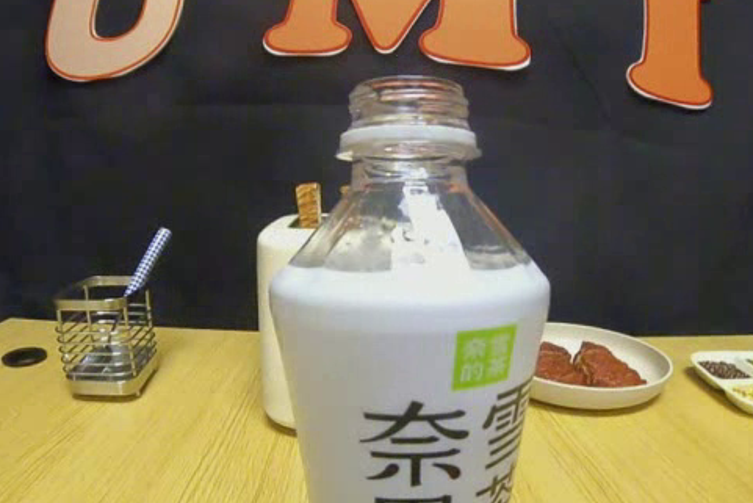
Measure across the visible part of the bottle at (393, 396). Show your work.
Physical size ≈ 4.5 cm
Opposite edges: (293, 396), (528, 396)
Size in the image = 528 − 293 = 235 px
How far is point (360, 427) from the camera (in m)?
0.09
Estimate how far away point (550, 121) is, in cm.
59.9
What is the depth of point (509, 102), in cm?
58.7
